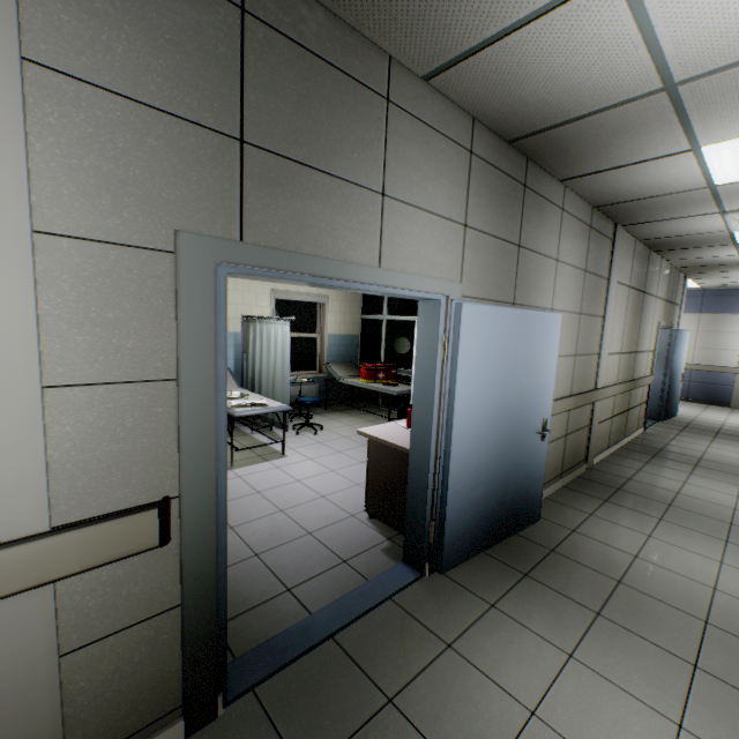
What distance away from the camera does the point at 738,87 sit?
2.07m

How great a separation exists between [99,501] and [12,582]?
0.99 feet

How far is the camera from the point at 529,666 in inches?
82.1

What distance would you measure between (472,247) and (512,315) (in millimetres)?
629

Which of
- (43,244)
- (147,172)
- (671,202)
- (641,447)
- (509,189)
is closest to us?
(43,244)

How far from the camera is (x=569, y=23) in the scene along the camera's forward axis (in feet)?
5.58

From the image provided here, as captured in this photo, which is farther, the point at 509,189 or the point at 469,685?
the point at 509,189

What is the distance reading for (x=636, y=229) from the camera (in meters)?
4.93

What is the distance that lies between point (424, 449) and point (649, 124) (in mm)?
2683

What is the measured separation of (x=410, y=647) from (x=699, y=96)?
144 inches

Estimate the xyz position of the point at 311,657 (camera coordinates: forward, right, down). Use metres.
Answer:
(2.08, -0.33, 1.62)

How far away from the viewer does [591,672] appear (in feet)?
6.79

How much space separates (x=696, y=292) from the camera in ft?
35.2

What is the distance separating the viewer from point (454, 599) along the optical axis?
2.57 metres

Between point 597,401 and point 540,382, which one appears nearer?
point 540,382

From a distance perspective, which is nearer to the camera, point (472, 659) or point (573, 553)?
point (472, 659)

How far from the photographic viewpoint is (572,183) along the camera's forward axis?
351 cm

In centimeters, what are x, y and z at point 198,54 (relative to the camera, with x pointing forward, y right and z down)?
(138, -64, -117)

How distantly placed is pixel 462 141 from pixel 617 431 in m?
5.63

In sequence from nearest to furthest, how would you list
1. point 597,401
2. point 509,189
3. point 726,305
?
point 509,189 → point 597,401 → point 726,305

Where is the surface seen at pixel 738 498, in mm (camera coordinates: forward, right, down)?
(4449, 4442, 1550)

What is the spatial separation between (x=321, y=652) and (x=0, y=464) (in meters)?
1.86

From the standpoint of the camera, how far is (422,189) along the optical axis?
7.46 ft
